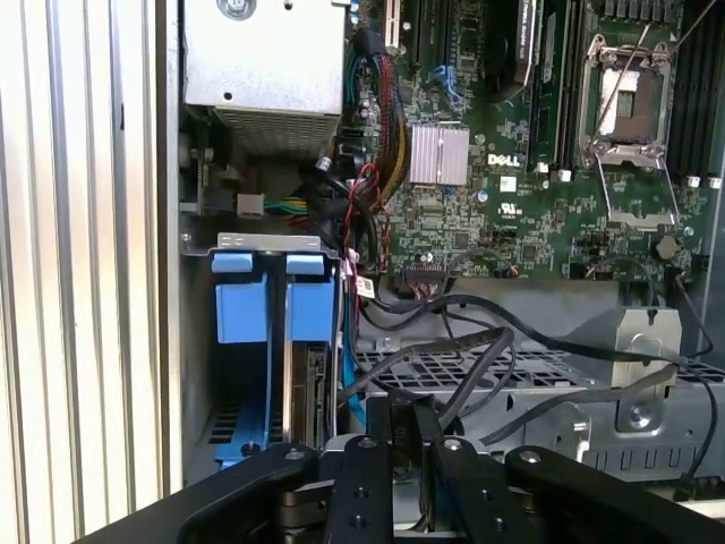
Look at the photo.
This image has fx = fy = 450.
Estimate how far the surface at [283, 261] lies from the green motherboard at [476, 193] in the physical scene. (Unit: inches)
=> 7.6 inches
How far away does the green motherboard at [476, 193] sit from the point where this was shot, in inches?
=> 13.6 inches
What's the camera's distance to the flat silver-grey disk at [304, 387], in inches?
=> 8.3 inches
